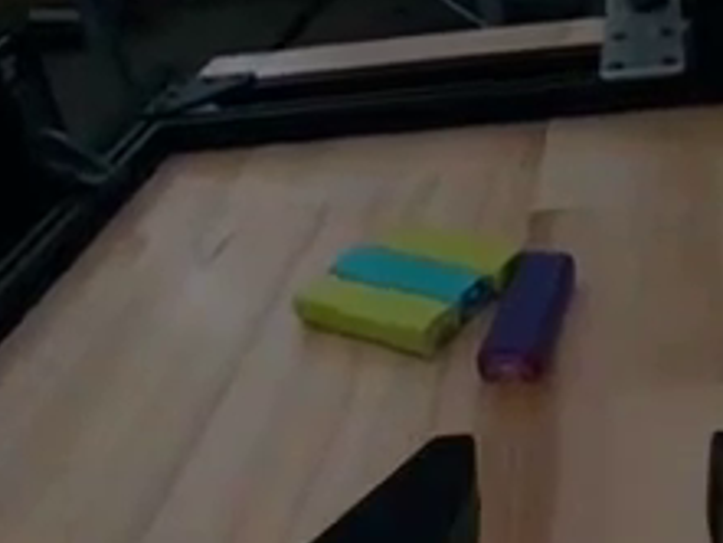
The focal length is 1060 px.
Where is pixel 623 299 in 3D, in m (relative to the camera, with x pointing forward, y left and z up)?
(0.448, -0.113, -0.012)

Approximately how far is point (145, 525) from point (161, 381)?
0.094 m

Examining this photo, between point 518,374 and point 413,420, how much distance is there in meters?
0.044

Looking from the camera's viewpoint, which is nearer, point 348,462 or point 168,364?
point 348,462

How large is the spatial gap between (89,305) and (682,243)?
29.1 centimetres

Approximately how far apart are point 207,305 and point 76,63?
10.579ft

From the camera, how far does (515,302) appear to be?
438mm

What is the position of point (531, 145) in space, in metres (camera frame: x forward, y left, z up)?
(0.604, -0.099, 0.072)

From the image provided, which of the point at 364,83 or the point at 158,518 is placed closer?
the point at 158,518

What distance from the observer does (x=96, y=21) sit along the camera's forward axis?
337.7cm

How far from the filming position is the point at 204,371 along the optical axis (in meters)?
0.471

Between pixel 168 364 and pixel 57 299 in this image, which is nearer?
pixel 168 364

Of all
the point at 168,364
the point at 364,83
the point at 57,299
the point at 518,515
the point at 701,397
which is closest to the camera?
the point at 518,515

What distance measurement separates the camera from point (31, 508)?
41.4cm

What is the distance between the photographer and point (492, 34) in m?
0.767

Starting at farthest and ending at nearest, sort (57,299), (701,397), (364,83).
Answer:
(364,83), (57,299), (701,397)

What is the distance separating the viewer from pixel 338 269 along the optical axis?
0.493 metres

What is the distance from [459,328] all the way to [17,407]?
195 mm

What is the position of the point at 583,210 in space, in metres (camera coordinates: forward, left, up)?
(0.524, -0.112, 0.030)

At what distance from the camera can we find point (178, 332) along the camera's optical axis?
50.4 centimetres

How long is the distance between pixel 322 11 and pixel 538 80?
3028mm

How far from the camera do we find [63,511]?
1.336ft

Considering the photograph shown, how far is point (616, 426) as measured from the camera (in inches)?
14.85
